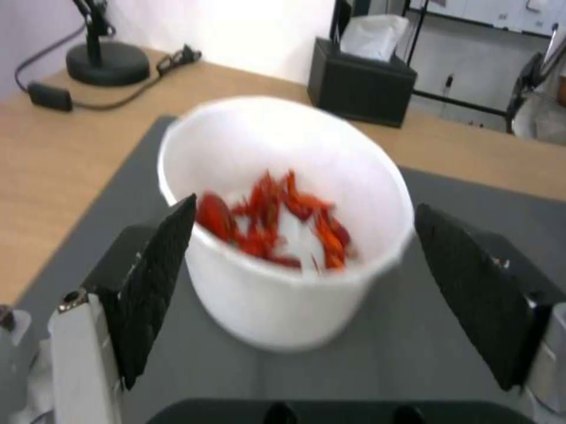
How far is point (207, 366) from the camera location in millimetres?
235

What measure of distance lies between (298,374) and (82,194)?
292mm

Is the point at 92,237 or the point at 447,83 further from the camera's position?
the point at 447,83

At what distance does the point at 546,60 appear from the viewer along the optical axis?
6.087ft

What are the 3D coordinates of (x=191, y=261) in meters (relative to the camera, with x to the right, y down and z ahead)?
(-0.076, 0.029, 0.242)

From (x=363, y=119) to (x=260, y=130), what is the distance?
1.136 ft

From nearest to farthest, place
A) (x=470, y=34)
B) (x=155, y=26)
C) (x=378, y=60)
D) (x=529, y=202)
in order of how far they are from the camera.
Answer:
(x=529, y=202) → (x=378, y=60) → (x=155, y=26) → (x=470, y=34)

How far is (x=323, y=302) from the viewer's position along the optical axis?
216 mm

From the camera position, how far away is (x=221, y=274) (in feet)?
0.701

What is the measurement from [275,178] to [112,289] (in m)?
0.308

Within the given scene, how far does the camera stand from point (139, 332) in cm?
8.5

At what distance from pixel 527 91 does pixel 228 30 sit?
222.6cm

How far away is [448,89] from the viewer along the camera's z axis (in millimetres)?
3033

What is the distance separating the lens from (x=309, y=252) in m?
0.330

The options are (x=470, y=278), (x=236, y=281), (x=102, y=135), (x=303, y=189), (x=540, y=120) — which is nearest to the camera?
(x=470, y=278)

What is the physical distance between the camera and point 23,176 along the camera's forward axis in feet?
1.112

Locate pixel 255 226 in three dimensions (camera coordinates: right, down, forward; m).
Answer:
(-0.030, 0.010, 0.324)

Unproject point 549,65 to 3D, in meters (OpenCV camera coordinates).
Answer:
(1.706, -0.718, 1.825)

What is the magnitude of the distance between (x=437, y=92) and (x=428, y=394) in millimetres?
3376

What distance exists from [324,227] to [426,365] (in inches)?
5.70

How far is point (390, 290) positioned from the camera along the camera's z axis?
0.320 meters

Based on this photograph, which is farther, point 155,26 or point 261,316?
point 155,26

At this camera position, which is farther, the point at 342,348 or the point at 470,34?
the point at 470,34
